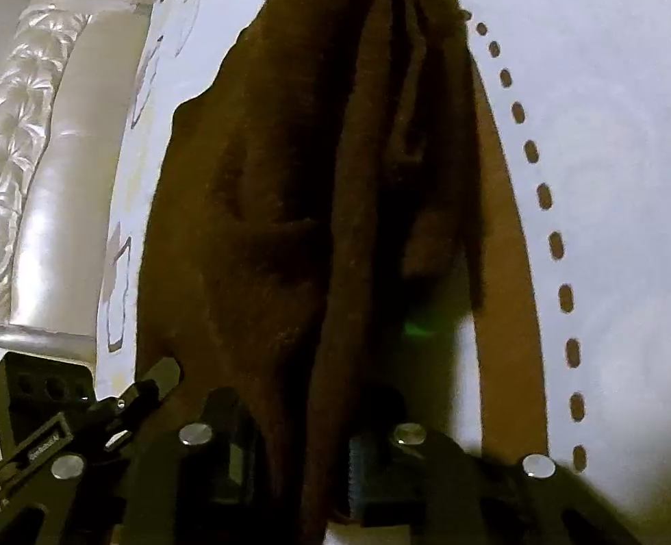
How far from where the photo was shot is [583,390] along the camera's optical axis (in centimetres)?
7.9

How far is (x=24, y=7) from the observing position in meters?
1.138

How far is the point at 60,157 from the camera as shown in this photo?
100.7 cm

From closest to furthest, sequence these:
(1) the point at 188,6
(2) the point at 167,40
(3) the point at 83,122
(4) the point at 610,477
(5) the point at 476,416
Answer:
(4) the point at 610,477
(5) the point at 476,416
(1) the point at 188,6
(2) the point at 167,40
(3) the point at 83,122

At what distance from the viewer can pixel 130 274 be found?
63.5cm

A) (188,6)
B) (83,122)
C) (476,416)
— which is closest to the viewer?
(476,416)

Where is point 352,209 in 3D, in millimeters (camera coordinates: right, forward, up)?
(4, 94, 14)

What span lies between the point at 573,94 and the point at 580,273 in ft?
0.141

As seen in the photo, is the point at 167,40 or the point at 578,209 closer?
the point at 578,209

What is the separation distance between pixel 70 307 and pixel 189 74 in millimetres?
753

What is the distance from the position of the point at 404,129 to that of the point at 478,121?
0.026 m

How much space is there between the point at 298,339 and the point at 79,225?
3.711 feet

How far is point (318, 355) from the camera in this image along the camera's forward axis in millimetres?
91

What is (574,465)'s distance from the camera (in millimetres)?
76

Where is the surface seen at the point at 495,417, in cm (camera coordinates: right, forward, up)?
(4.0, 9.7, -3.7)

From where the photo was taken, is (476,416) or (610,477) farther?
(476,416)

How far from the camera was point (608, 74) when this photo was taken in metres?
0.076

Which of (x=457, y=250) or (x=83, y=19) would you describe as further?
(x=83, y=19)

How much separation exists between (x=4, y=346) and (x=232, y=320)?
3.557ft

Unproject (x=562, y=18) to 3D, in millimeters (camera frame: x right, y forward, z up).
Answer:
(62, 85, 65)

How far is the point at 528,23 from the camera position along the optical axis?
3.68 inches

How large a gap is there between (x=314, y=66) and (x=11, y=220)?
1.207 m

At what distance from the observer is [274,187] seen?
101 mm
